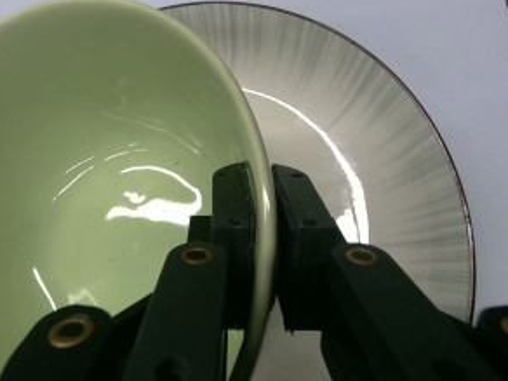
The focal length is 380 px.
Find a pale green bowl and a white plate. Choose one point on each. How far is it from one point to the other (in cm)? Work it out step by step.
Pale green bowl: pixel (58, 180), depth ≈ 13.2 cm
White plate: pixel (369, 147), depth ≈ 13.3 cm
Gap across the image ≈ 11.0 cm
Depth gap = 13.3 - 13.2 = 0.1 cm
Distance = √(gap across the image² + depth gap²) = √(11.0² + 0.1²) = 11.0 cm
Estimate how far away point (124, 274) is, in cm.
13.3
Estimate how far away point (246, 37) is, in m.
0.149
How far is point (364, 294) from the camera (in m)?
0.057
